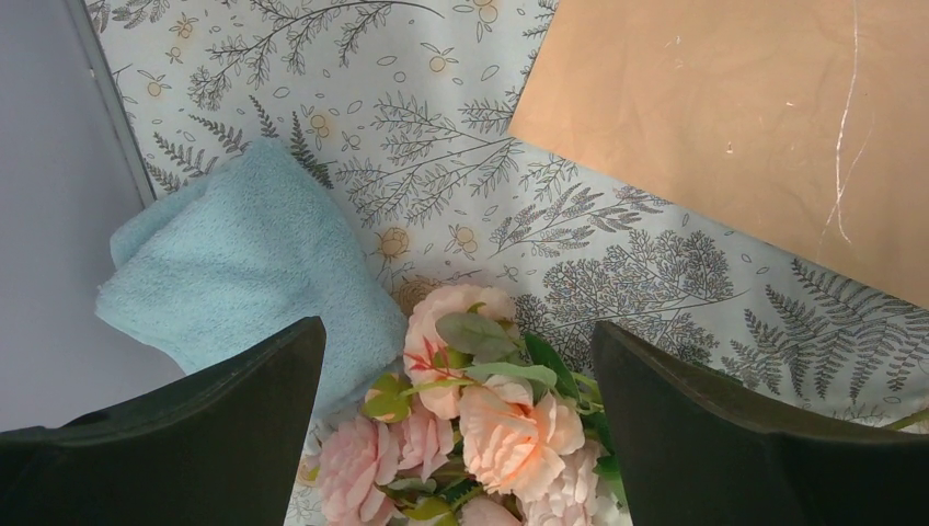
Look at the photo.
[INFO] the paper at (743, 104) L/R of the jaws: right
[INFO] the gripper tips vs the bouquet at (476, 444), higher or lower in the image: higher
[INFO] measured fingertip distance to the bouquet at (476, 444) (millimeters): 106
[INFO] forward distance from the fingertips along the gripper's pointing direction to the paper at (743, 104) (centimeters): 14.1
